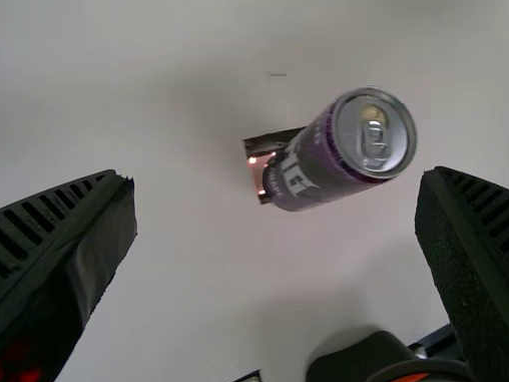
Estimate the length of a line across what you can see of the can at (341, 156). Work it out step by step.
Real span ≈ 5.2 cm
Edge pixels: (312, 123), (369, 188)
Span in pixels = sqrt((369 - 312)^2 + (188 - 123)^2) = 86 px
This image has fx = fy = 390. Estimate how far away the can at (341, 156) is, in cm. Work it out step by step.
Depth = focal length * real span / span in pixels = 390 * 5.2 / 86 = 23.6 cm
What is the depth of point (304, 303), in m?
0.33
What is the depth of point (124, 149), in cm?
31.8
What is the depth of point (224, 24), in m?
0.38
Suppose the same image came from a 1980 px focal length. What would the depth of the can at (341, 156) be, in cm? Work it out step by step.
Depth = focal length * real span / span in pixels = 1980 * 5.2 / 86 = 119.7 cm
